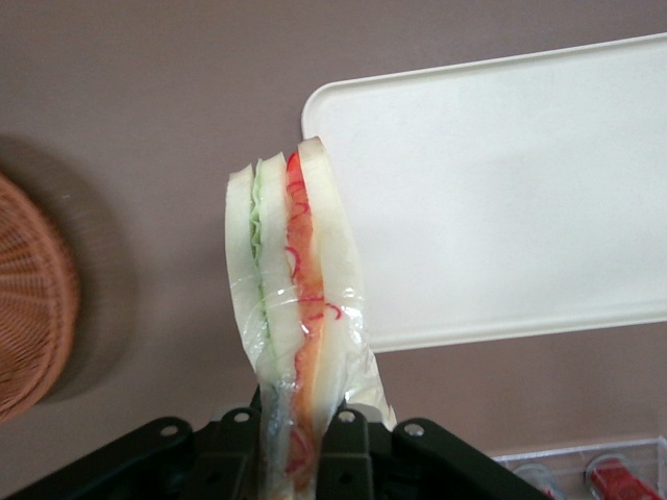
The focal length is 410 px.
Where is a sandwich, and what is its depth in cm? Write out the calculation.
Pixel: (294, 311)
Opposite edges: (238, 329), (363, 311)
Size in pixels = √((363 − 238)² + (329 − 311)²) = 126 px
Actual size ≈ 4.6 cm
Distance from the camera = focal length × actual size / size in pixels = 410 × 4.6 / 126 = 15.0 cm
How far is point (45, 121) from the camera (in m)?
0.395
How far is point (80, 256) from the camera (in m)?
0.422
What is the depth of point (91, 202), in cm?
41.0
